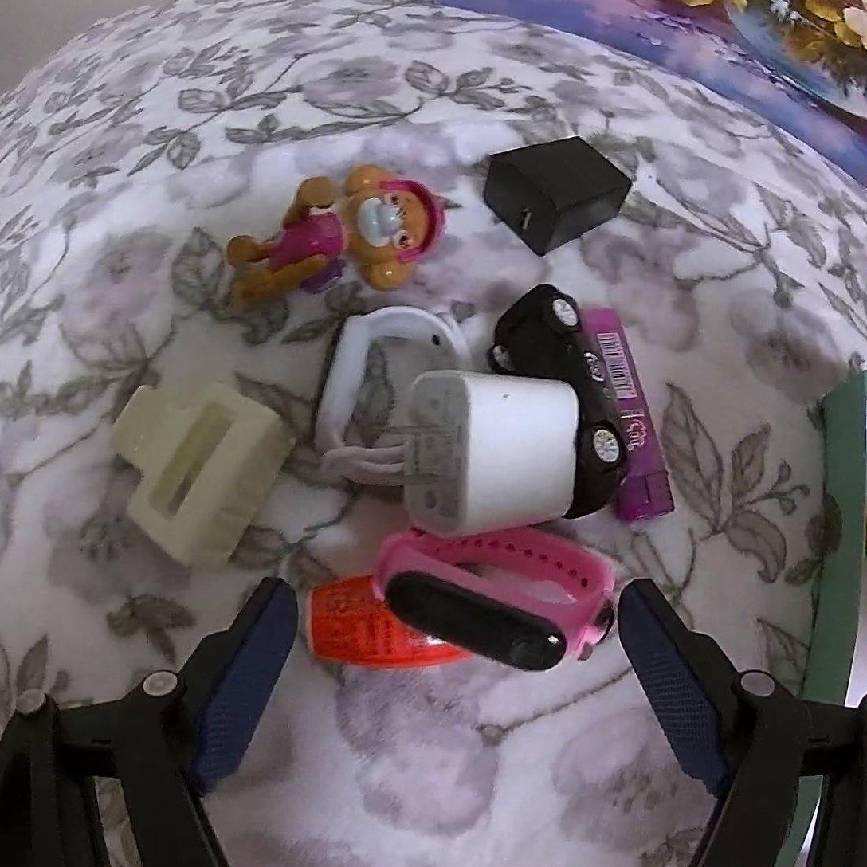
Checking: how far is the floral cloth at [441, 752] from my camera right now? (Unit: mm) around 132 millimetres
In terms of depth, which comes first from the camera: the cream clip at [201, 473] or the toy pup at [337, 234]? the cream clip
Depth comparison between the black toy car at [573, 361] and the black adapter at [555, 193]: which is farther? the black adapter
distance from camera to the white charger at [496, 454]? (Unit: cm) around 11.9 centimetres
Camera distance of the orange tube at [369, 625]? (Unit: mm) around 125 millimetres
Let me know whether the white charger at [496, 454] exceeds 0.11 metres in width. no
